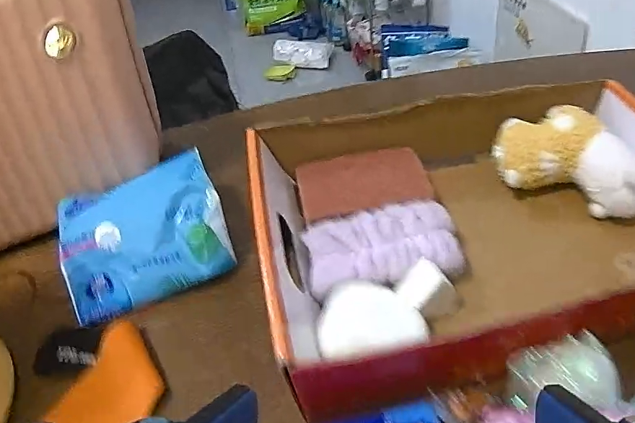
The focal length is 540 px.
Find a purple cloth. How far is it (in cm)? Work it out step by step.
Position in the image: (379, 244)
Edges: (310, 260), (454, 236)
Apparent size = √((454 − 310)² + (260 − 236)²) = 146 px
Actual size ≈ 9.8 cm
Depth = focal length × actual size ÷ apparent size = 540 × 9.8 ÷ 146 = 36.2 cm
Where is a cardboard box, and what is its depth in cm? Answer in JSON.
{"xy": [551, 270], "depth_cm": 39.0}
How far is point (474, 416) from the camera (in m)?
0.29
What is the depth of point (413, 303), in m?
0.33
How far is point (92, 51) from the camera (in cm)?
33.2
